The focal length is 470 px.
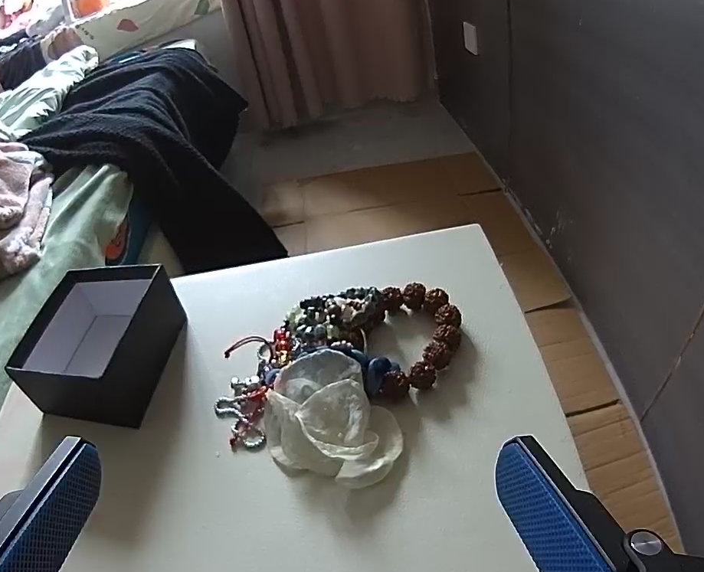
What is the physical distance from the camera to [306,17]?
138.9 centimetres

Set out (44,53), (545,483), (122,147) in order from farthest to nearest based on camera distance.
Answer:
(44,53), (122,147), (545,483)

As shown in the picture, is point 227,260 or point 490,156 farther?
point 490,156

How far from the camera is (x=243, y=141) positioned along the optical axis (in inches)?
65.91

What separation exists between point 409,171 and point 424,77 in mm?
501

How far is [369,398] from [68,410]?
8.82 inches

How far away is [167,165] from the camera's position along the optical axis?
0.780 meters

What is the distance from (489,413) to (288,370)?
127 mm

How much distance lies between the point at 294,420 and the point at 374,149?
52.63 inches

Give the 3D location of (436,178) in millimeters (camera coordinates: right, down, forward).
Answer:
(244, -307, 1313)

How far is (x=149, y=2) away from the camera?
135.7cm

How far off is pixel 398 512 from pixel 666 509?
0.618 m

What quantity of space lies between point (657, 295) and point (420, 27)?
1.262 meters

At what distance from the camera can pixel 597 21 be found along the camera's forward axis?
23.27 inches

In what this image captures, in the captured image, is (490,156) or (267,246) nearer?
(267,246)

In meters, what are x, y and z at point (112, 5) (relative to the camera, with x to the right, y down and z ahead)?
(-0.893, -1.121, 1.438)

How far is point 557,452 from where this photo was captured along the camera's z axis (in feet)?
0.800

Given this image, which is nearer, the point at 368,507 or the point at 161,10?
the point at 368,507

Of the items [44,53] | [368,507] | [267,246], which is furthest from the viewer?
[44,53]

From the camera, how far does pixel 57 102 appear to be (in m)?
0.981

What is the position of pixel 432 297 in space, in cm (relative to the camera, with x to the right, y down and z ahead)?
(5.7, 0.8, 33.0)

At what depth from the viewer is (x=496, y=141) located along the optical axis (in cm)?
121.9

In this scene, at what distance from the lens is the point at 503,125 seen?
3.724 ft
